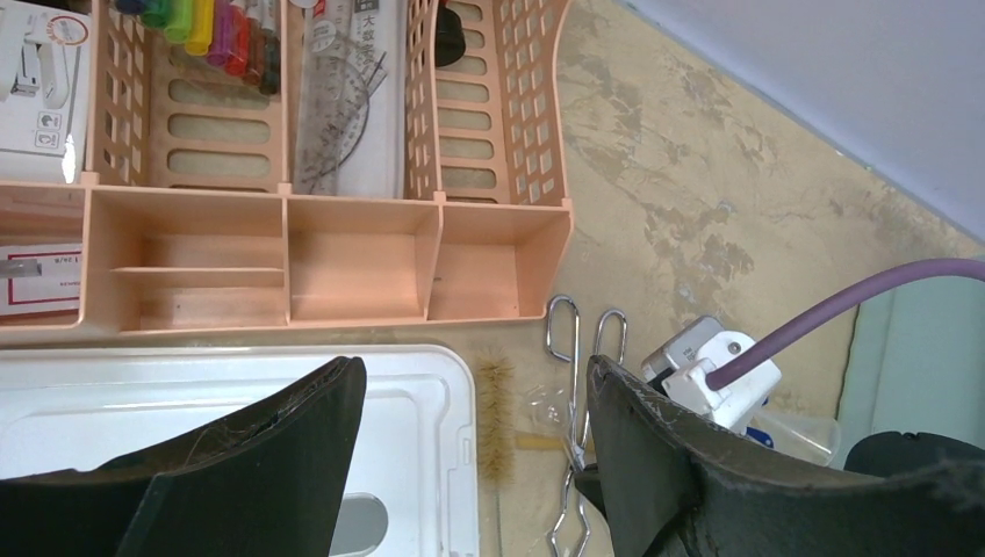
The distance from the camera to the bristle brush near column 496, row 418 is 35.6 centimetres.
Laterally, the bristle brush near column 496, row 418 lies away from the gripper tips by 0.5 centimetres right.
